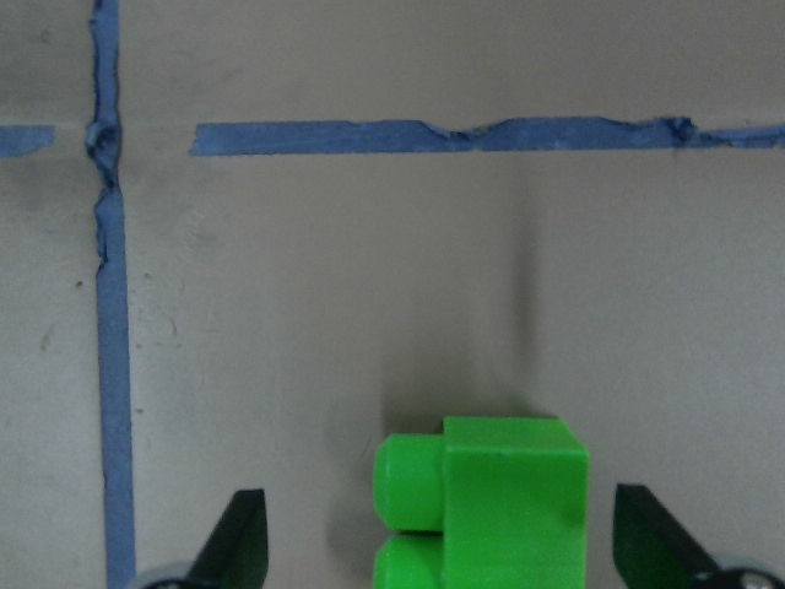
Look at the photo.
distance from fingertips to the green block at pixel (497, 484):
1.9 cm
